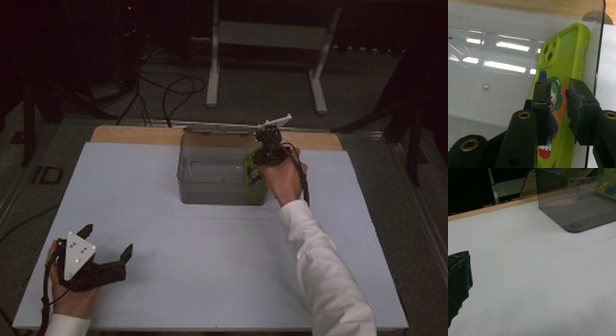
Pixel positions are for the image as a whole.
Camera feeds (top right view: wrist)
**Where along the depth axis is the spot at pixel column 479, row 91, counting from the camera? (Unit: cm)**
Around 21 centimetres.

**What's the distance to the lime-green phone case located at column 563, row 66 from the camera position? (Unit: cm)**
Approximately 14 centimetres.

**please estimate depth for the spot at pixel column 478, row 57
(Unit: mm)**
It's roughly 220 millimetres from the lens.

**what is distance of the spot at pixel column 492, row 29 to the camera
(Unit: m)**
Looks like 0.23 metres.

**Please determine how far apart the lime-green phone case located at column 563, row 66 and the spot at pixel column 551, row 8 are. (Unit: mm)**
My estimate is 139 millimetres.

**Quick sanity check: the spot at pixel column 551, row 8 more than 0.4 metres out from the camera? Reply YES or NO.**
NO.

